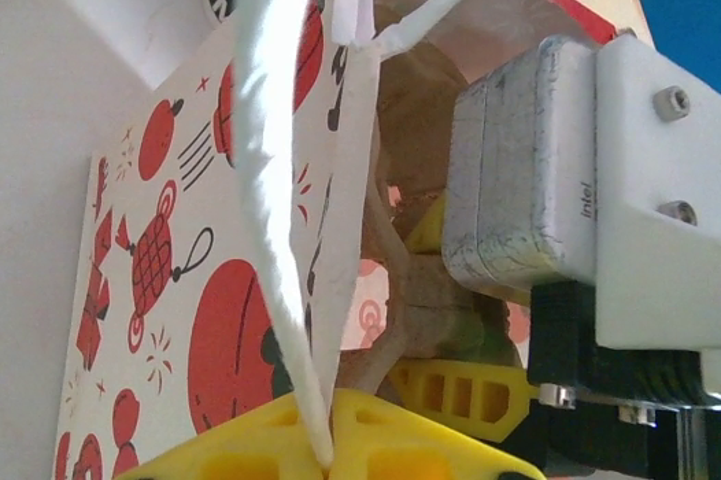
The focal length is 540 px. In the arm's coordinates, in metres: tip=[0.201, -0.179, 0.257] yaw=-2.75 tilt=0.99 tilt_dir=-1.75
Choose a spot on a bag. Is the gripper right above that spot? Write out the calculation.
Bag: at (167, 302)
Spot straight below the gripper: (26, 410)
Error right in the image ≈ 0.007 m
Error up in the image ≈ 0.034 m
Image right, in the arm's axes = (cos(yaw), sin(yaw)) = (cos(-2.75), sin(-2.75)) = (-0.924, -0.382)
Image up, in the arm's axes = (-sin(yaw), cos(yaw)) = (0.382, -0.924)
Move = error right × image right + error up × image up = 0.007 × (-0.924, -0.382) + 0.034 × (0.382, -0.924) = (0.007, -0.034) m
Target = tip + move = (0.201, -0.179) + (0.007, -0.034) = (0.208, -0.213) m
Length of the move = √(0.007² + (-0.034)²) = 0.035 m
Lined up (within 0.02 m)? 0.035 ≥ 0.02, so no
